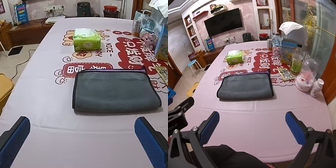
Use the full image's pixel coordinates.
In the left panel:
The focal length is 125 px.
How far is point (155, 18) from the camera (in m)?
0.646
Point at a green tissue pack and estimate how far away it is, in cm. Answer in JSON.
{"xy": [86, 42], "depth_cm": 58.0}
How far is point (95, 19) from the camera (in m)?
0.931
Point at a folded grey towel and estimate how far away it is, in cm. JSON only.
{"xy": [115, 91], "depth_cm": 41.7}
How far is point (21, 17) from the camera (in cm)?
205.4
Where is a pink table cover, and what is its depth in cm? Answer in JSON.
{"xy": [81, 147], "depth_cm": 30.8}
